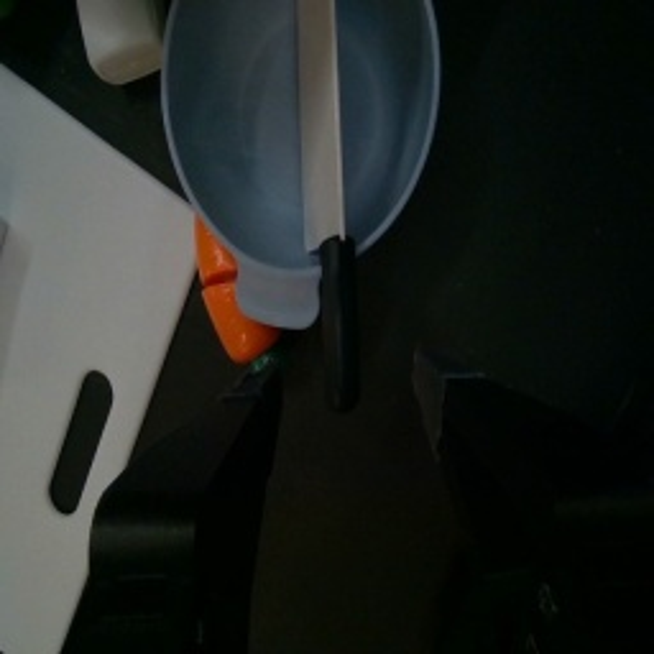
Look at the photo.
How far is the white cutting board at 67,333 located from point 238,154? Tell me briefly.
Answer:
approx 13.8 centimetres
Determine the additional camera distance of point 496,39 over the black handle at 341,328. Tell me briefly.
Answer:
4.4 centimetres farther.
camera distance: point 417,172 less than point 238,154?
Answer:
yes
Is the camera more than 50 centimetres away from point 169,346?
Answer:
no
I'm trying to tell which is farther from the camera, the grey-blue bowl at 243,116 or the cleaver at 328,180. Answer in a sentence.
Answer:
The more distant is the grey-blue bowl.
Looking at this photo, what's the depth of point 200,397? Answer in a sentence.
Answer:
It's roughly 24.4 centimetres from the lens.
